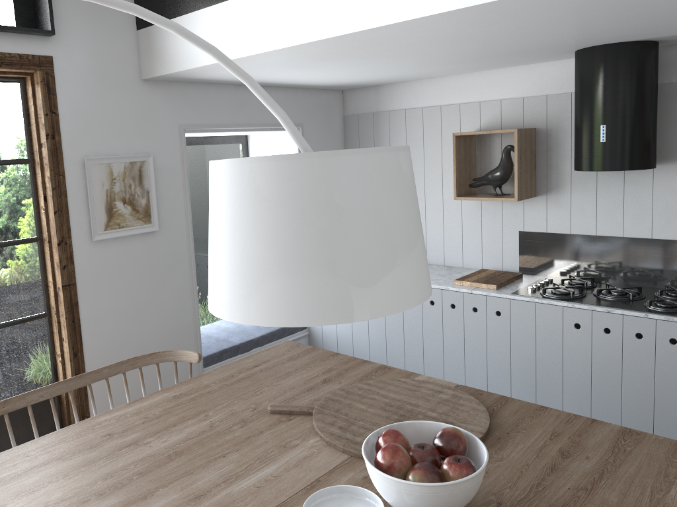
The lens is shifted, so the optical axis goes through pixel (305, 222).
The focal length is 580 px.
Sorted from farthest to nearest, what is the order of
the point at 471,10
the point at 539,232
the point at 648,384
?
1. the point at 539,232
2. the point at 648,384
3. the point at 471,10

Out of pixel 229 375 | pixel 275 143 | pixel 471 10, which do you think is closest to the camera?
pixel 471 10

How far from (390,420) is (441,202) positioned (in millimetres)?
2644

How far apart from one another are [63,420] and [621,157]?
3446 millimetres

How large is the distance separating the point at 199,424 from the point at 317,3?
1.76 m

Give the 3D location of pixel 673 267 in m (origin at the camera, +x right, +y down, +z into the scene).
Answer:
(2.14, 0.26, 3.39)

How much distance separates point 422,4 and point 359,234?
1486mm

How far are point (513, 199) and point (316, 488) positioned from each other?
2.58 m

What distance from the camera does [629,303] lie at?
318cm

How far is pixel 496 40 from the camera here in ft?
9.18

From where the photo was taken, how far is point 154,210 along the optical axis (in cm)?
359

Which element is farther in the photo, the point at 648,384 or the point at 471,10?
the point at 648,384

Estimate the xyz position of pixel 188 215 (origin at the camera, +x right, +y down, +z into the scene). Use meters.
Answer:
(-0.75, -0.04, 3.79)

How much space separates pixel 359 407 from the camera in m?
2.07

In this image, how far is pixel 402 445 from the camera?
60.1 inches

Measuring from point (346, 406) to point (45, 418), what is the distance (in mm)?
2091

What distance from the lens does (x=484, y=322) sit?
3622 mm

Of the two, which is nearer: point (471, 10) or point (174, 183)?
point (471, 10)

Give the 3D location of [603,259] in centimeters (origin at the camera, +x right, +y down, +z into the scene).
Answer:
(186, 23, 364)

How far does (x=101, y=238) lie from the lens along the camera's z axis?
10.9 ft

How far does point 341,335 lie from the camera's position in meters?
4.46

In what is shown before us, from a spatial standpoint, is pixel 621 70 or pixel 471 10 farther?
pixel 621 70

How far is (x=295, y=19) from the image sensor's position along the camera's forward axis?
2603mm
